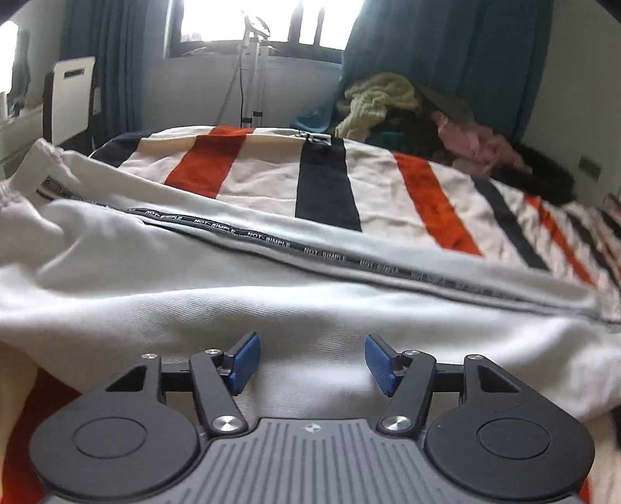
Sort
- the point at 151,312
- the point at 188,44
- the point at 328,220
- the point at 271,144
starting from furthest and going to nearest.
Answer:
the point at 188,44 → the point at 271,144 → the point at 328,220 → the point at 151,312

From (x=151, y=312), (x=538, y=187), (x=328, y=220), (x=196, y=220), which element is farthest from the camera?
(x=538, y=187)

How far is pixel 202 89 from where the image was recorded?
1.32 m

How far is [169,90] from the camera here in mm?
1294

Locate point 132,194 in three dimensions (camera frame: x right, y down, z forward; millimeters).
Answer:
(-207, -87, 278)

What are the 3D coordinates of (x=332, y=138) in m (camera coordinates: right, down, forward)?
(0.045, -0.303, 0.615)

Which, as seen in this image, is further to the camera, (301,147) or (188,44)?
(188,44)

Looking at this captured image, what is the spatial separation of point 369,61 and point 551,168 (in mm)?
1294

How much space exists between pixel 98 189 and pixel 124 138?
0.29 metres

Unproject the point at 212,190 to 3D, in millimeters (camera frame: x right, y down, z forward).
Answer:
(-148, -118, 396)

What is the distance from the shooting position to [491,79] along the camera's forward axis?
4.299ft

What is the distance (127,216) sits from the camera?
23.3cm

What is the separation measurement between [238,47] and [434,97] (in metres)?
1.13

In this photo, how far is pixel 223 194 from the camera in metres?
0.40

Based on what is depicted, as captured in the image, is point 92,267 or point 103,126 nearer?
point 92,267

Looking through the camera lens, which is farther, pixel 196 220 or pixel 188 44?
pixel 188 44

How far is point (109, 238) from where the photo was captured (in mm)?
212

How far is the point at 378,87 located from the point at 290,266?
1.37 m

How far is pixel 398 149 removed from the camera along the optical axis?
1160 mm

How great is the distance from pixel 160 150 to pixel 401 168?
0.49 meters

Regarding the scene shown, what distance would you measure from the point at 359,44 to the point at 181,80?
101.3cm

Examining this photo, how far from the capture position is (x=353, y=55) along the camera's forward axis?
3.999ft

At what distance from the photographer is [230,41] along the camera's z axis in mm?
1220
